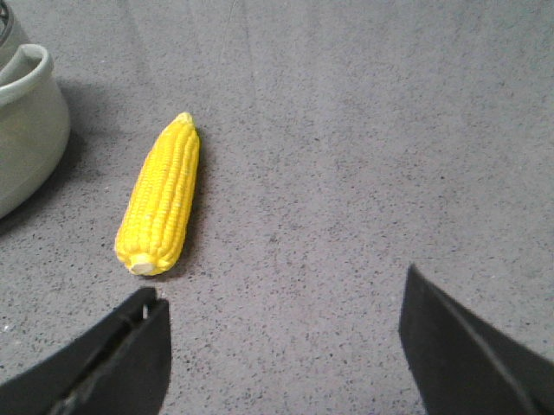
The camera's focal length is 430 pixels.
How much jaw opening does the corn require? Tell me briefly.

It's about 5 centimetres across.

